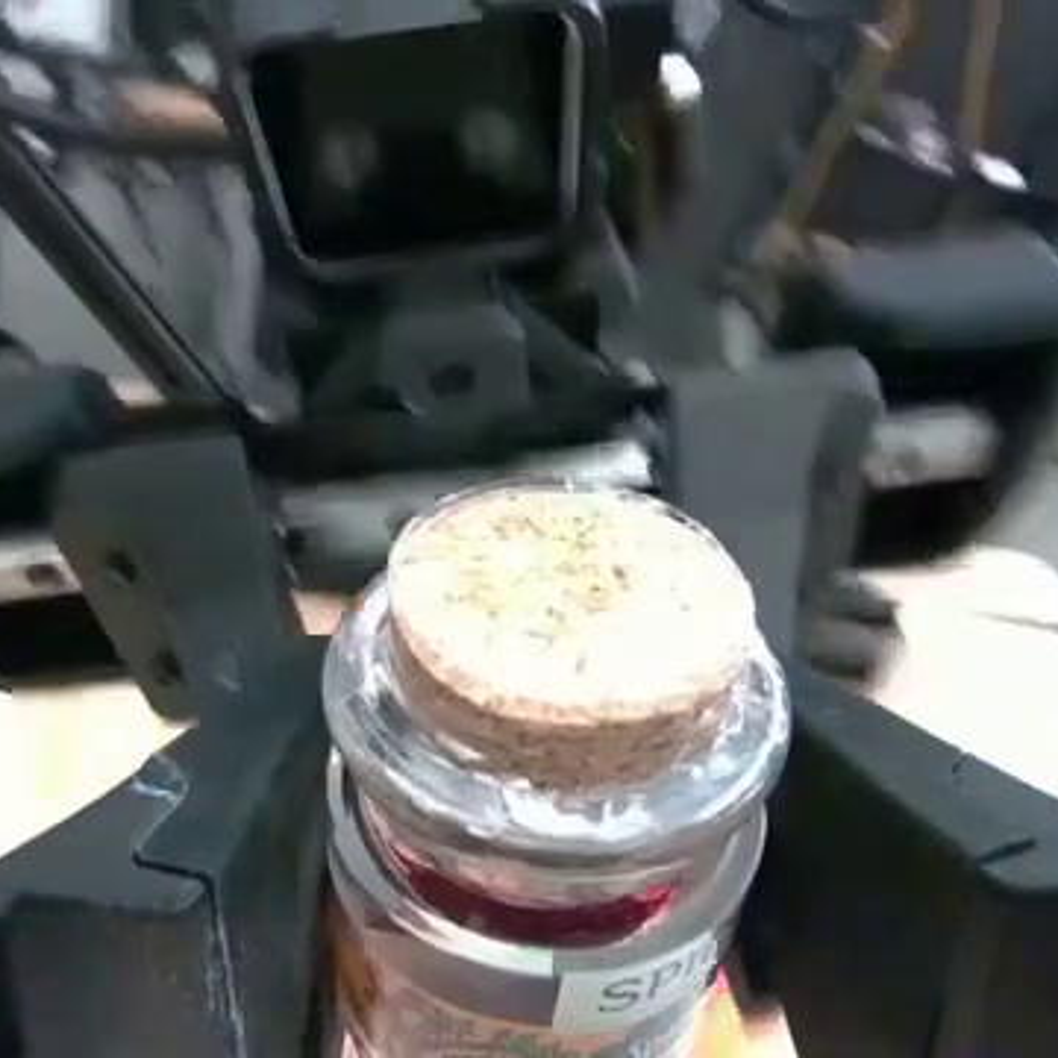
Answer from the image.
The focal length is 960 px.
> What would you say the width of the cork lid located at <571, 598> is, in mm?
28 mm
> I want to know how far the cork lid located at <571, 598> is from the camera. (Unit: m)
0.080 m
